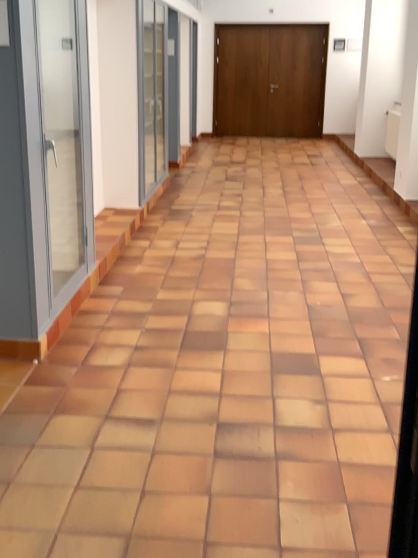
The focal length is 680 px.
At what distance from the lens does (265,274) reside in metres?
5.01

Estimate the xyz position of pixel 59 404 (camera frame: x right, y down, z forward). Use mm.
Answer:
(-686, 575, 3150)

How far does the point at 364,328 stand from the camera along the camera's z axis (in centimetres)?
412

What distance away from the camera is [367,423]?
10.0ft

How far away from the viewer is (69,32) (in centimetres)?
423

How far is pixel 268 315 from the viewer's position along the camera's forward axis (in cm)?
427

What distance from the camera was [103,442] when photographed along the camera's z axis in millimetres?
2869

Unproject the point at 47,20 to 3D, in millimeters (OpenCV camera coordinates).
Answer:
(-952, -1517, 3875)

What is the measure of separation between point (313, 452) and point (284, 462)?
0.47 feet

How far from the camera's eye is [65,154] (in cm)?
434

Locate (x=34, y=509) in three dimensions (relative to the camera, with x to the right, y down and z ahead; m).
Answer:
(-0.62, 0.81, 2.45)

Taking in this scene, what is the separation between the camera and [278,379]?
345 centimetres

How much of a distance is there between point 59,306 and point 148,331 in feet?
2.19

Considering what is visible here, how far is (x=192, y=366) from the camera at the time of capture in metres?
3.56
